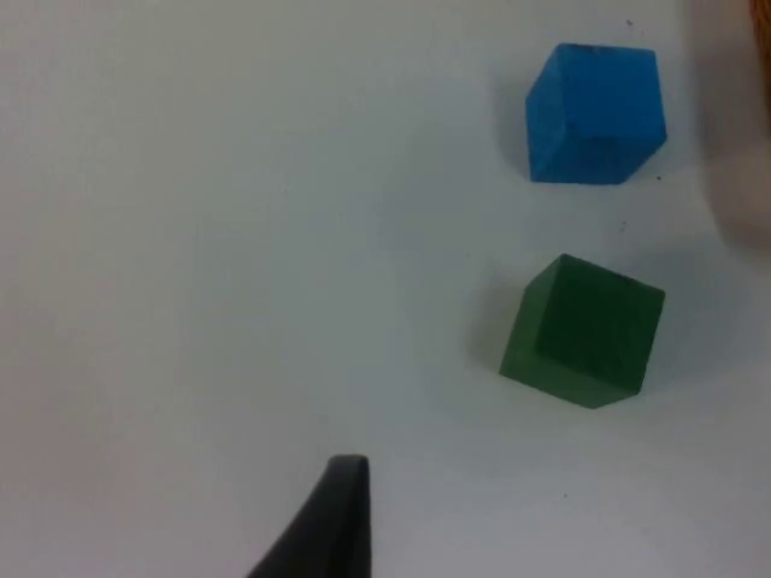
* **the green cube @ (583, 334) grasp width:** 6.5 centimeters.
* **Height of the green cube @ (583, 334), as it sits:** 5.1 centimeters.
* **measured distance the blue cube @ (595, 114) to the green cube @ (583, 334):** 10.7 centimeters.
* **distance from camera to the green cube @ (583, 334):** 31.6 centimeters.
